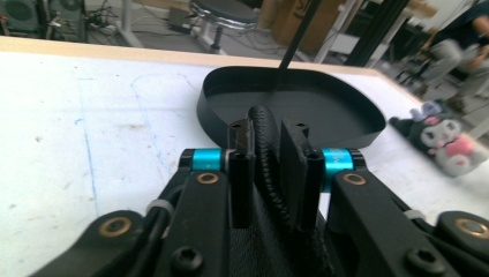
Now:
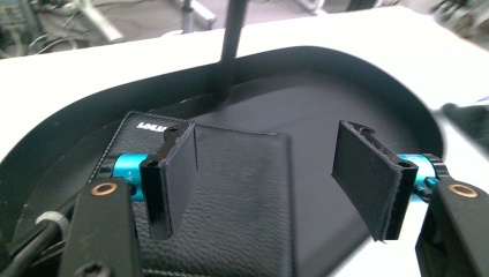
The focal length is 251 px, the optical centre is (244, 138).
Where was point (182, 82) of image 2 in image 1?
[258, 73]
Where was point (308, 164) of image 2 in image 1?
[316, 124]
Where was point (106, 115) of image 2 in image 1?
[225, 79]
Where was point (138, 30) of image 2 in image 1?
hidden
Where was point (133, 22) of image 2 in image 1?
[161, 49]
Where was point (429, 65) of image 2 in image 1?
[389, 101]
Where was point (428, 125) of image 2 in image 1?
[379, 119]
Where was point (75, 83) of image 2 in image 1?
[197, 66]
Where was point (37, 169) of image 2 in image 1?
[204, 90]
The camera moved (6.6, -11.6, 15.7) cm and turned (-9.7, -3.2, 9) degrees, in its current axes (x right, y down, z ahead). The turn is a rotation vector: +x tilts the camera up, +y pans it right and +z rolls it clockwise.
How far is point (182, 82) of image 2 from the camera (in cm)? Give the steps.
Match in image 1: (258, 73)
Lens distortion: small
Without the rotation = (258, 73) rotated by (9.7, 3.2, -9) degrees = (259, 22)
Disparity in x = 259 − 182 = 77 px
Pixels from centre = 259 − 244 = 15 px
Depth = (focal length × move right − pixels from centre × move ahead) ÷ disparity = (251 × 6.6 − 15 × 15.7) ÷ 77 = (1656.6 − 235.5) ÷ 77 = 1421.1 ÷ 77 = 18.5 cm
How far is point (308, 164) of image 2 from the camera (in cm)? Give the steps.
Match in image 1: (316, 124)
Lens distortion: small
Without the rotation = (316, 124) rotated by (9.7, 3.2, -9) degrees = (327, 67)
Disparity in y = 67 − 164 = -97 px
Pixels from centre = 67 − 138 = -71 px
Depth = (focal length × move down − pixels from centre × move ahead) ÷ disparity = (251 × (-11.6) − (-71) × 15.7) ÷ (-97) = (-2911.6 − (-1114.7)) ÷ (-97) = -1796.9 ÷ (-97) = 18.5 cm
